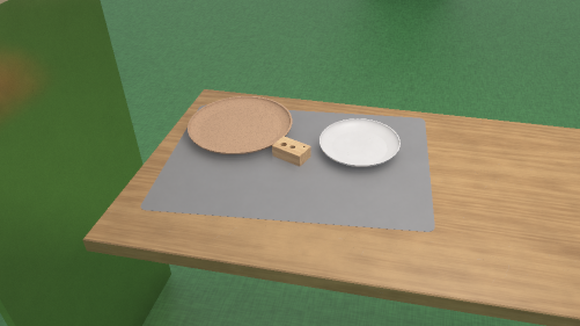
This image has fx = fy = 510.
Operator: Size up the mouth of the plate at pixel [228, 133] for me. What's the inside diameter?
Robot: Roughly 0.215 meters.
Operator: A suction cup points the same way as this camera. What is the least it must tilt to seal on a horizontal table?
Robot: Roughly 52 deg.
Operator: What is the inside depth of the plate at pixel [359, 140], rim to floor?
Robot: Roughly 0.016 meters.
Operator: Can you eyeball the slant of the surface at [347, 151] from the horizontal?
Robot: Roughly 0 deg.
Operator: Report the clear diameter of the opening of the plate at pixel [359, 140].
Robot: Roughly 0.161 meters.
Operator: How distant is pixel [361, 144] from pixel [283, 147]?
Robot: Roughly 0.167 meters.
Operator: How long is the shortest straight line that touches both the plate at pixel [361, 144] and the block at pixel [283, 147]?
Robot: Roughly 0.021 meters.
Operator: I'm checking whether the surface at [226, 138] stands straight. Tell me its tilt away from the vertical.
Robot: Roughly 90 deg.
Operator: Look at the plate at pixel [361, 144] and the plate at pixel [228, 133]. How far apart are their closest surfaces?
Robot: Roughly 0.069 meters.
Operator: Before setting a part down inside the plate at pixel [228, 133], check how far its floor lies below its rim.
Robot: Roughly 0.013 meters.
